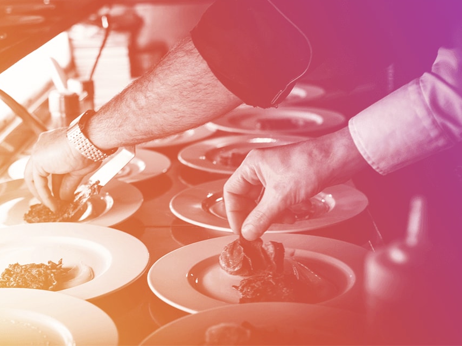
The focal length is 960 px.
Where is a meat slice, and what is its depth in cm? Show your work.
Pixel: (252, 257)
Edges: (218, 258), (283, 256)
Span in pixels = √((283 − 218)² + (258 − 256)²) = 65 px
Actual span ≈ 7.9 cm
Depth = focal length × actual span / span in pixels = 960 × 7.9 / 65 = 116.7 cm
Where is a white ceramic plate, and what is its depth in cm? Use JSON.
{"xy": [36, 249], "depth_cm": 126.2}
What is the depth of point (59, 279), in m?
1.157
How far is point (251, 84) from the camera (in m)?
1.318
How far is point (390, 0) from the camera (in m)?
1.500
